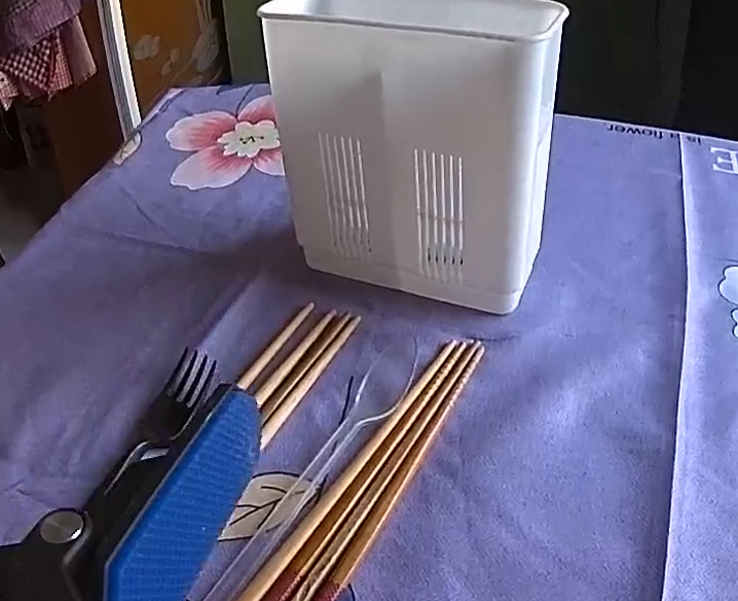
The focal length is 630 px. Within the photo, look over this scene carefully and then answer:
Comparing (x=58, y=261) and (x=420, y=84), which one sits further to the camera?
(x=58, y=261)

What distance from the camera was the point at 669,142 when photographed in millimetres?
471

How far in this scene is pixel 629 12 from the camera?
1.544 meters

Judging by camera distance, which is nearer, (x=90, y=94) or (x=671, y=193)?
(x=671, y=193)

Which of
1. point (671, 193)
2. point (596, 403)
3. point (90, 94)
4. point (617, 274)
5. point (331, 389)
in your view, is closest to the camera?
point (596, 403)

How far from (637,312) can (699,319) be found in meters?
0.036

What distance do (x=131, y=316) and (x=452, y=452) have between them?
20.8 cm

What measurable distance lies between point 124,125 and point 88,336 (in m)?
1.078

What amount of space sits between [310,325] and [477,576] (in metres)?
0.166

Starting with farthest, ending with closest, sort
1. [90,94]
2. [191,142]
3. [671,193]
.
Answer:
[90,94] → [191,142] → [671,193]

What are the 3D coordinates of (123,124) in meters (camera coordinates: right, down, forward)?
(-0.553, -0.361, 1.283)

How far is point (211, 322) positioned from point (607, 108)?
5.715 feet

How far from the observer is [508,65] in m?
0.240

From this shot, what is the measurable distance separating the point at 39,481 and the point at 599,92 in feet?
6.018

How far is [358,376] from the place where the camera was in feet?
1.043

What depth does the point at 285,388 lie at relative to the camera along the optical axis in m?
0.313

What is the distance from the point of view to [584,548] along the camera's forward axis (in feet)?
0.763

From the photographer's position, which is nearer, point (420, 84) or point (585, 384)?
point (420, 84)

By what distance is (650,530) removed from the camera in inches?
9.14

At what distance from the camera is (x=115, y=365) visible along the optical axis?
0.335 meters

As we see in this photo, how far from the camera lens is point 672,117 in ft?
4.945

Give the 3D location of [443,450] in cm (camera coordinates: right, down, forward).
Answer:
(3.2, 6.8, 28.0)

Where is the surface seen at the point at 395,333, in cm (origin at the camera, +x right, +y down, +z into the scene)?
(1.4, 1.8, 33.8)
